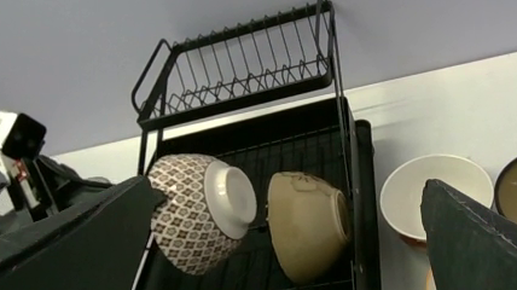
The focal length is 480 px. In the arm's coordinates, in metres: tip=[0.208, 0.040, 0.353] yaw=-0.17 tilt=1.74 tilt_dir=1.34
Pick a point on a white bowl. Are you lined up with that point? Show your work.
White bowl: at (405, 184)
Spot straight below the gripper: below the image
Gap right in the image ≈ 0.014 m
Gap up in the image ≈ 0.269 m
Image right, in the arm's axes = (cos(yaw), sin(yaw)) = (cos(-0.17), sin(-0.17)) = (0.986, -0.169)
Image up, in the arm's axes = (-sin(yaw), cos(yaw)) = (0.169, 0.986)
Move = gap right × image right + gap up × image up = 0.014 × (0.986, -0.169) + 0.269 × (0.169, 0.986) = (0.059, 0.263) m
Goal = tip + move = (0.208, 0.040) + (0.059, 0.263) = (0.267, 0.303) m
Distance to move = √(0.059² + 0.263²) = 0.270 m
Lined up (within 0.02 m)? 0.270 ≥ 0.02, so no
